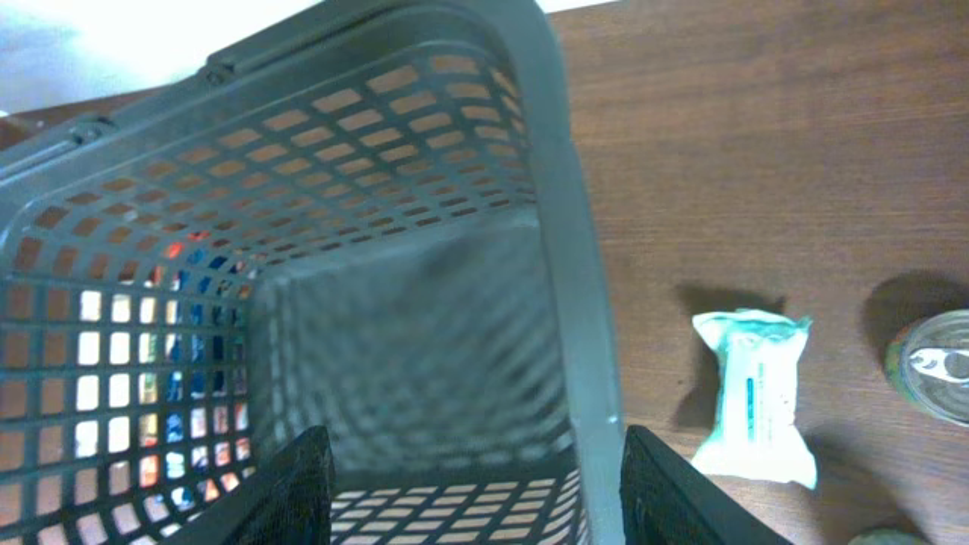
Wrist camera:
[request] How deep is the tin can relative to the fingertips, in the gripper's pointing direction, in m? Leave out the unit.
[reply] 0.202
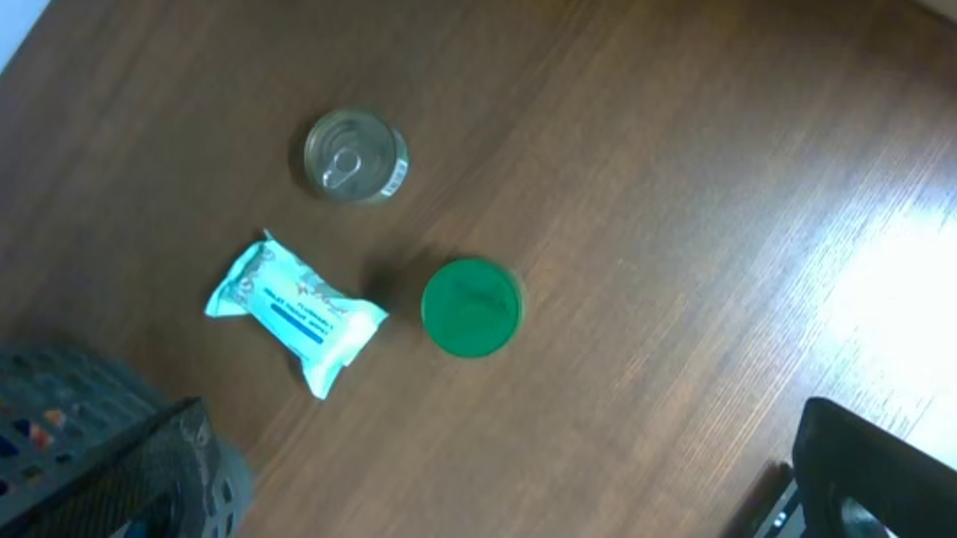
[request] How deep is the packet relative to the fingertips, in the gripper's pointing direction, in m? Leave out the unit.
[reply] 0.291
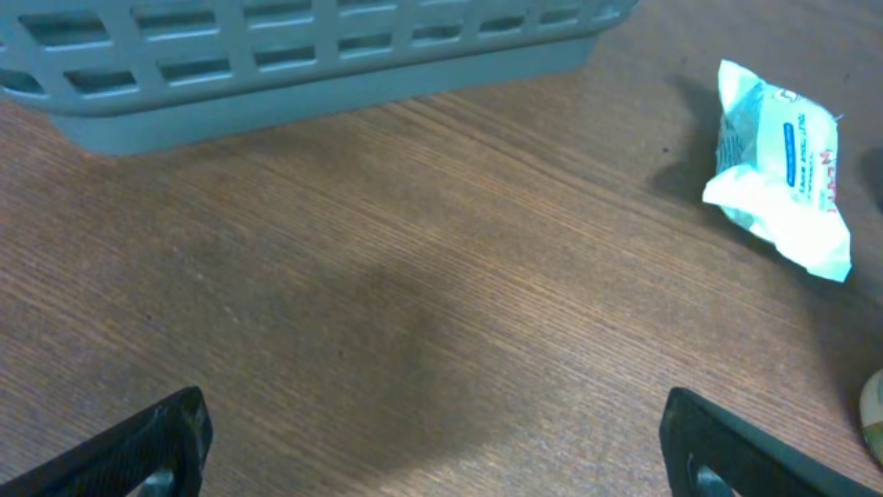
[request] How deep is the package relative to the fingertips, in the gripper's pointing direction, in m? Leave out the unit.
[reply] 0.138
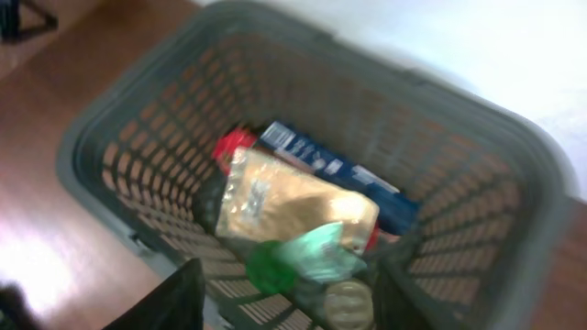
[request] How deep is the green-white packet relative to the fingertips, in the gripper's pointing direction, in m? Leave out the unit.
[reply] 0.232
